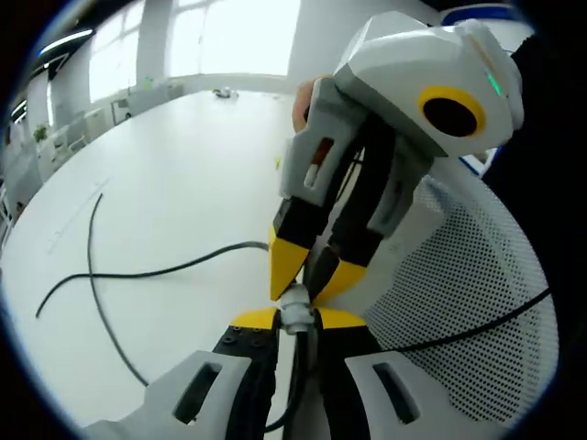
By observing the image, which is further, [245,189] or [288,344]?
[245,189]

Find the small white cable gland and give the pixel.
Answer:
(295, 310)

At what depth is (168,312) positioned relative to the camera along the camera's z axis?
193 millimetres

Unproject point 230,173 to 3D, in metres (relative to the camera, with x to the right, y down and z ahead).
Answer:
(-0.155, -0.114, 0.428)

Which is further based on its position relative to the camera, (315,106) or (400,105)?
(315,106)

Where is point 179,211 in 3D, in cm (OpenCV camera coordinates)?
(-22.1, -2.1, 31.8)

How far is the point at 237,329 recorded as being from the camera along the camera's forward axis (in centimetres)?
8.0

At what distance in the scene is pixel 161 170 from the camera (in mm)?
402

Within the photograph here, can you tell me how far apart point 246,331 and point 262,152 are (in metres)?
0.523

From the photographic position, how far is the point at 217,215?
12.95 inches

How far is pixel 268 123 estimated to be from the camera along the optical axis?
2.452ft

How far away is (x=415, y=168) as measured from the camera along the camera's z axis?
3.85 inches

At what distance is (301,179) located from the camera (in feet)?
0.307

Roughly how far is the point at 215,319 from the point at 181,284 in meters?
0.072

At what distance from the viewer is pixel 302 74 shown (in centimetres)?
162.9

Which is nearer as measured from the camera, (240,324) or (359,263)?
(240,324)

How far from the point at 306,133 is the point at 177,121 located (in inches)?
36.42

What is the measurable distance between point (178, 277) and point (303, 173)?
0.795ft
